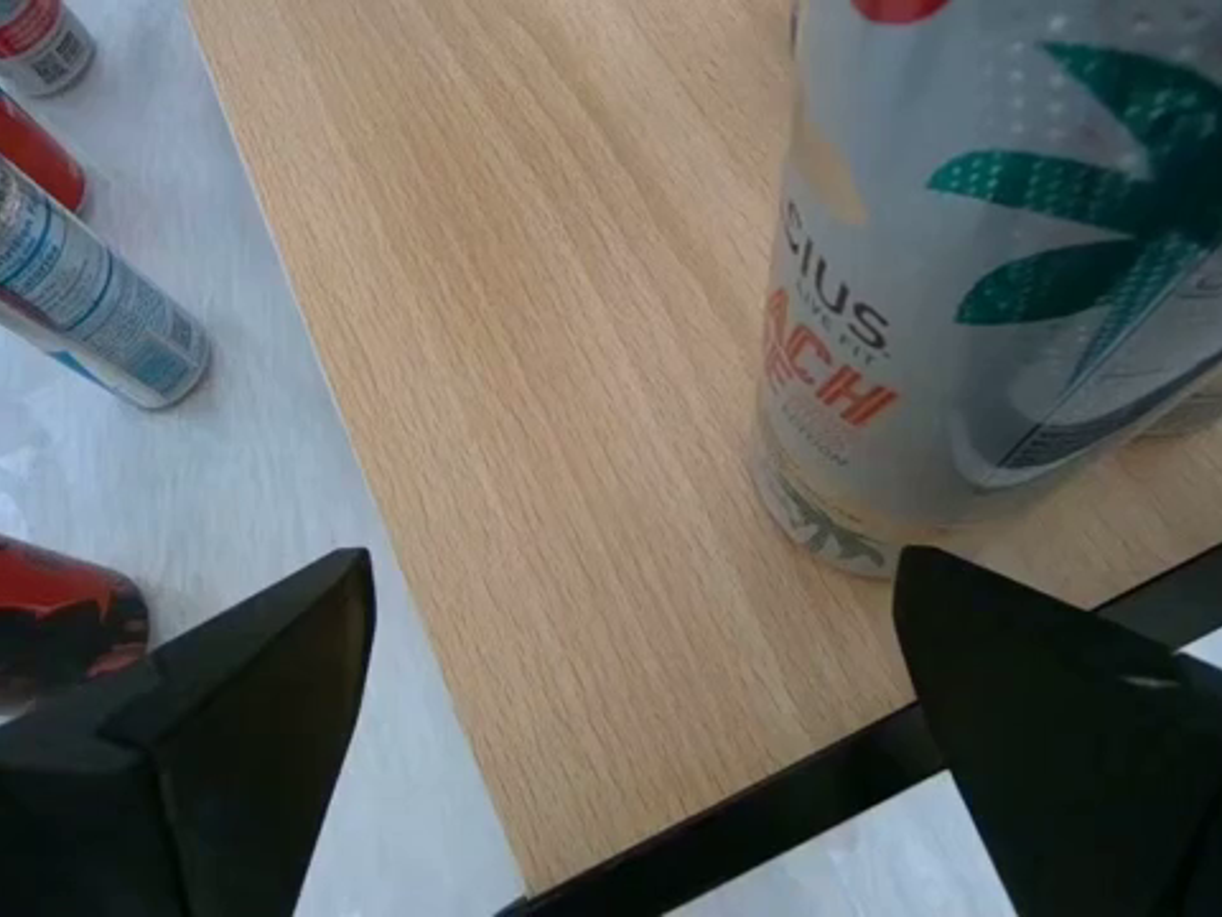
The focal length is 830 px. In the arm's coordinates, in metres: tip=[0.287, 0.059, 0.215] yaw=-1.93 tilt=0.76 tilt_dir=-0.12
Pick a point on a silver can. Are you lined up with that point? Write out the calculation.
Silver can: pixel (1024, 255)
Spot straight below the gripper: (689, 670)
Gap right in the picture ≈ 0.040 m
Gap up in the picture ≈ 0.019 m
Picture right, in the arm's axes = (cos(yaw), sin(yaw)) = (cos(-1.93), sin(-1.93)) = (-0.352, -0.936)
Picture up, in the arm's axes = (-sin(yaw), cos(yaw)) = (0.936, -0.352)
Move = gap right × picture right + gap up × picture up = 0.040 × (-0.352, -0.936) + 0.019 × (0.936, -0.352) = (0.004, -0.044) m
Target = tip + move = (0.287, 0.059) + (0.004, -0.044) = (0.291, 0.015) m
Length of the move = √(0.004² + (-0.044)²) = 0.044 m
Lined up (within 0.02 m)? 0.044 ≥ 0.02, so no
